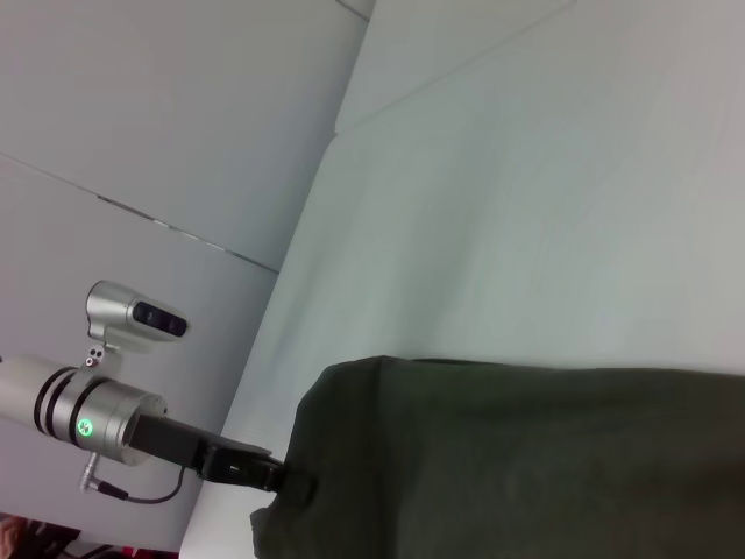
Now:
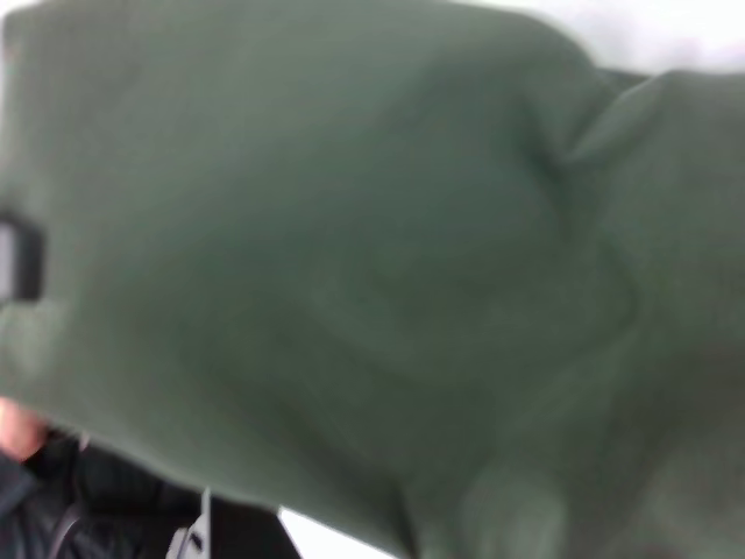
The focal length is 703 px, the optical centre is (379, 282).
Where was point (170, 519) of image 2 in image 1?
out of view
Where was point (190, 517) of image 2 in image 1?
out of view
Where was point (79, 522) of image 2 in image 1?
out of view
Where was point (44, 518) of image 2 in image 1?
out of view
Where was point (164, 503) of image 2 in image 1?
out of view
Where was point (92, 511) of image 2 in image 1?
out of view
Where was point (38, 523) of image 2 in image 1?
out of view
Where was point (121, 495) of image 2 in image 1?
out of view
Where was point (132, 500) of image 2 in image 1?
out of view
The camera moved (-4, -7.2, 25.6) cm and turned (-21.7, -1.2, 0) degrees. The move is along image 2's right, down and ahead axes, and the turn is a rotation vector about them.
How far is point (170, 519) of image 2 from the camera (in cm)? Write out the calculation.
Match in image 1: out of view, so can't triangulate
Depth by eye ≈ 174.8 cm
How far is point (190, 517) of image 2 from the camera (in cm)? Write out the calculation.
Match in image 1: out of view, so can't triangulate
Depth by eye ≈ 179.4 cm
